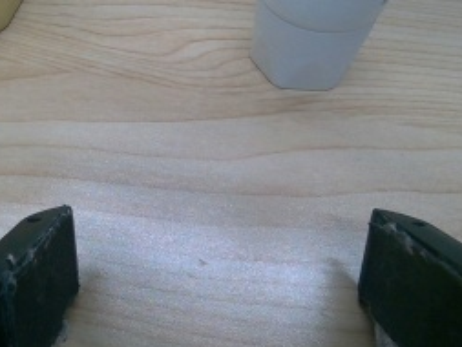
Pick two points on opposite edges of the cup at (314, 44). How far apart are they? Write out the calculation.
True span ≈ 3.3 cm
Edge pixels: (252, 44), (360, 44)
Span in the image = 360 − 252 = 108 px
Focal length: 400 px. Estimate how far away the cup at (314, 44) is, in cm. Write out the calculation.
Depth = focal length × true span ÷ span in the image = 400 × 3.3 ÷ 108 = 12.2 cm
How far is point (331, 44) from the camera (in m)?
0.117
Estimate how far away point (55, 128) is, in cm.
12.8
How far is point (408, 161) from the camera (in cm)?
12.2
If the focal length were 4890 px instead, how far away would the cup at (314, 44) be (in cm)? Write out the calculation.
Depth = focal length × true span ÷ span in the image = 4890 × 3.3 ÷ 108 = 149.4 cm
